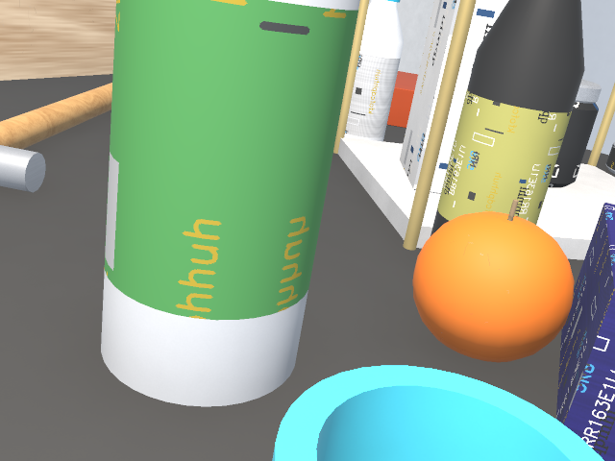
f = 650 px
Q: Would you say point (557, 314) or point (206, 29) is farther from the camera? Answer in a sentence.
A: Ranking point (557, 314) and point (206, 29) by depth, the farther comes out as point (557, 314).
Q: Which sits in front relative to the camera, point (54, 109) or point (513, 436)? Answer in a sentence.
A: Of point (54, 109) and point (513, 436), the one in front from the camera's view is point (513, 436).
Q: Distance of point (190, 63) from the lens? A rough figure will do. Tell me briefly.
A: Point (190, 63) appears at a camera distance of 207 millimeters.
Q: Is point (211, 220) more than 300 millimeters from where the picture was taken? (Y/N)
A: N
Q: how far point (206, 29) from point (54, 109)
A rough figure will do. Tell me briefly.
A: The Euclidean distance from point (206, 29) to point (54, 109) measures 384 millimeters.
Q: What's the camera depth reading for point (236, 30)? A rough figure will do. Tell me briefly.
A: Point (236, 30) appears at a camera distance of 203 millimeters.
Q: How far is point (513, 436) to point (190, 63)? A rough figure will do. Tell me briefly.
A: The 3D distance between point (513, 436) and point (190, 63) comes to 156 millimeters.
